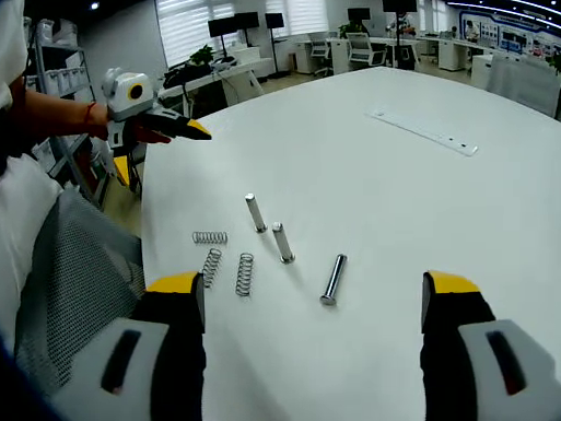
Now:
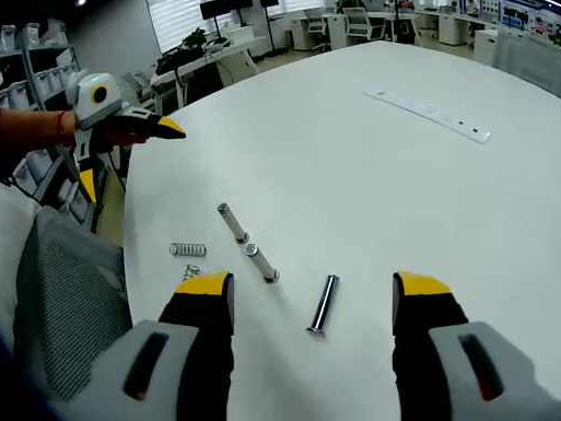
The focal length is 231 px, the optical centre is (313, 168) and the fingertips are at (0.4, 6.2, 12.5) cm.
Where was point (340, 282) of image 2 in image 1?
[348, 260]
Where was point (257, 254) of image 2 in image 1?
[282, 230]
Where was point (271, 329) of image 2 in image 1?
[289, 299]
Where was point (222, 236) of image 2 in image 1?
[242, 227]
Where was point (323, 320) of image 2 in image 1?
[333, 291]
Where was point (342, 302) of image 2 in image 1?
[350, 276]
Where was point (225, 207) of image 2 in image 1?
[252, 196]
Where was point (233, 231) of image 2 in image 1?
[255, 220]
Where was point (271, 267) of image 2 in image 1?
[289, 249]
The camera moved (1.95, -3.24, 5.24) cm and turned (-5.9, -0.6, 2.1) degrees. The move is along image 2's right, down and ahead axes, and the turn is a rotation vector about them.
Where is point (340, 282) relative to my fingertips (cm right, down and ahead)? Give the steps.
In image 1: (348, 260)
Lens distortion: too large to triangulate
Depth by eye ≈ 20.0 cm
Right of the camera ≈ 2.6 cm
Down from the camera ≈ 10.9 cm
Offset = (right, down, depth) - fingertips = (2.6, 10.9, 20.0) - (0.4, 6.2, 12.5) = (2.2, 4.7, 7.5) cm
Between the fingers? no
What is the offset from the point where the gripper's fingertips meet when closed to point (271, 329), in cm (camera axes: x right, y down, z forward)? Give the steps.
In image 1: (289, 299)
Lens distortion: too large to triangulate
Depth by eye ≈ 17.0 cm
Right of the camera ≈ -3.8 cm
Down from the camera ≈ 14.7 cm
Offset = (right, down, depth) - fingertips = (-3.8, 14.7, 17.0) - (0.4, 6.2, 12.5) = (-4.2, 8.5, 4.5) cm
Between the fingers? no
